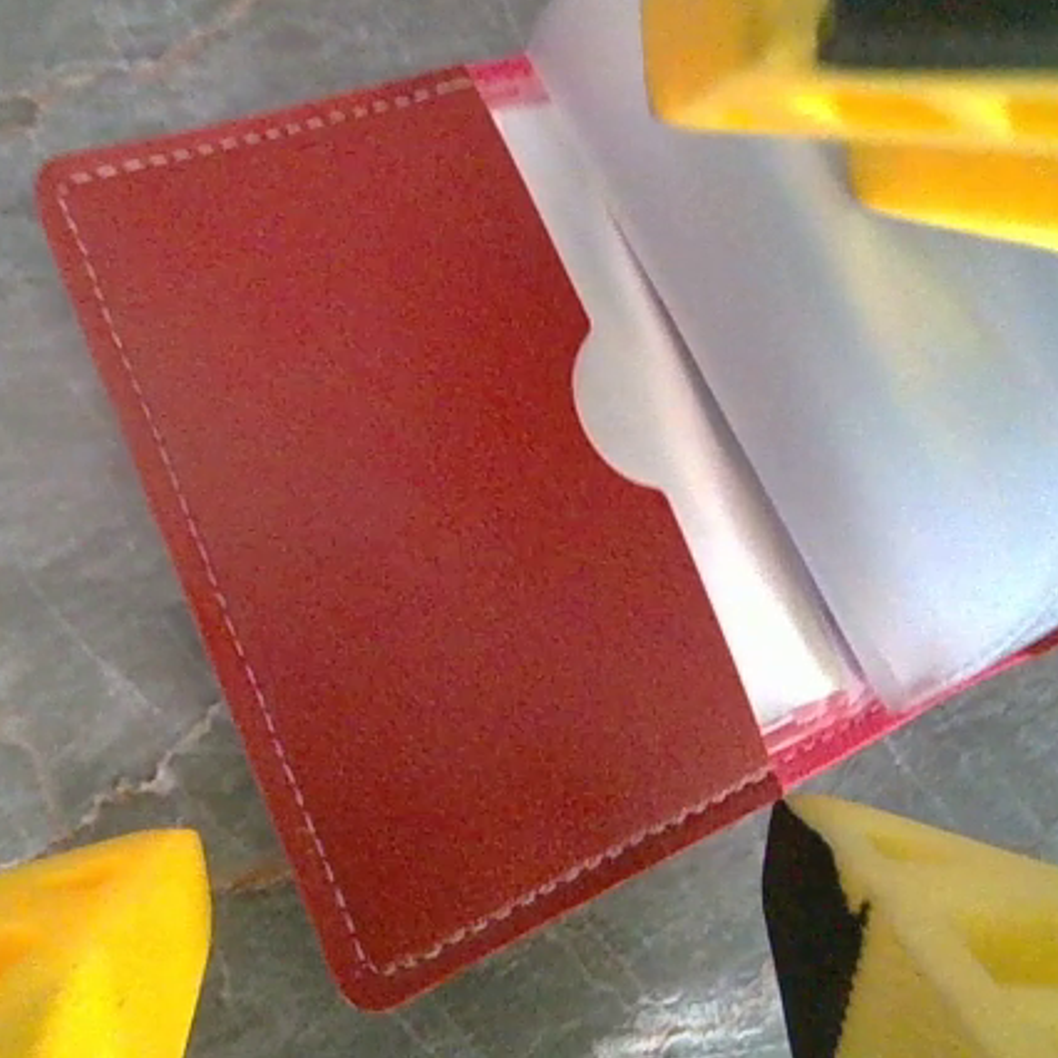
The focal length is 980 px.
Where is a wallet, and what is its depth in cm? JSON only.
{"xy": [525, 629], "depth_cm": 12.0}
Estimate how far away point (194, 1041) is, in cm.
11.4
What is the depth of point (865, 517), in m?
0.12
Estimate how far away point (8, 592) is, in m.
0.12
